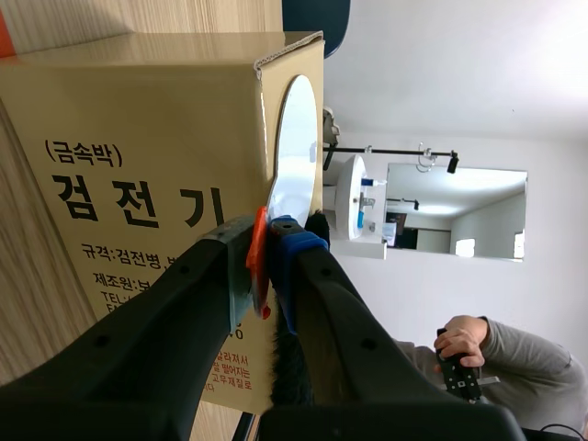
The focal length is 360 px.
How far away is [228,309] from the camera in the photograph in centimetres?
10.1

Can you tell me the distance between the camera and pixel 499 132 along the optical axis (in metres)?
2.186

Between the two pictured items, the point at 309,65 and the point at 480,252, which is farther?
the point at 480,252

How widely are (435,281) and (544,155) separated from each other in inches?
40.45

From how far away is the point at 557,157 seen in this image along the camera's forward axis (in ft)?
7.126

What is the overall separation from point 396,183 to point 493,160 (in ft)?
2.157

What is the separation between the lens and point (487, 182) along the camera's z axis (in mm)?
2377

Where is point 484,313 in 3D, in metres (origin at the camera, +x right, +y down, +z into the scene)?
(1.144, 0.592, 2.204)

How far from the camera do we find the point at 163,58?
11.4 centimetres

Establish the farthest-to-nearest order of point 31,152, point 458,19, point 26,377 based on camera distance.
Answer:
point 458,19
point 31,152
point 26,377

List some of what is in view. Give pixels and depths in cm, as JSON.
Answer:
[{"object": "flat round white disc paddle", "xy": [296, 148], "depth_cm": 14.5}]

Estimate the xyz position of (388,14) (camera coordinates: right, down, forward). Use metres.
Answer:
(0.336, -0.776, 1.352)

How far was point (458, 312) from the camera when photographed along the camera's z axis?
2249mm

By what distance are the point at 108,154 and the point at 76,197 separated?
0.099 ft

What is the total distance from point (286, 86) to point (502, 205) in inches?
104.85

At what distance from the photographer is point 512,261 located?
219.3cm

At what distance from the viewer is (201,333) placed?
3.34 inches

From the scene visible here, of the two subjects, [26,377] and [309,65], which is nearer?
[26,377]
